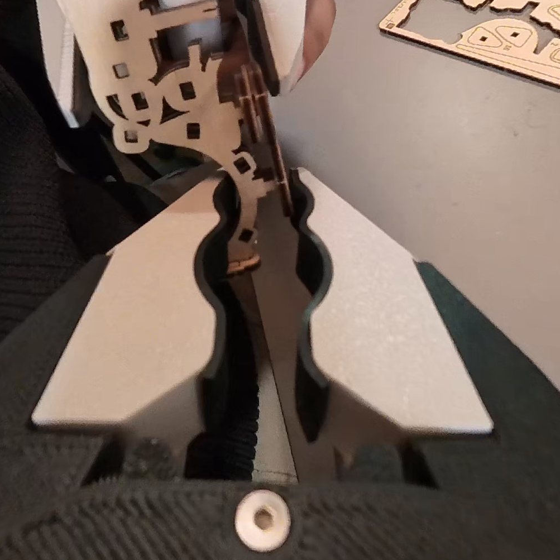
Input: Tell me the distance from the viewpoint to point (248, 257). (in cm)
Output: It's 13.6 cm away.
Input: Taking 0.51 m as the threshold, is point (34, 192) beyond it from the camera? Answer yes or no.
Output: no
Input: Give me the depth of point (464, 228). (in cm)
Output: That's 19.5 cm.
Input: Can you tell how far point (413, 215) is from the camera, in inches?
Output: Close to 8.1 in.
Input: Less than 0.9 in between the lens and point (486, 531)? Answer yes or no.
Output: no
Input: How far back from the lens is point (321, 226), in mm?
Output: Estimated at 104 mm.
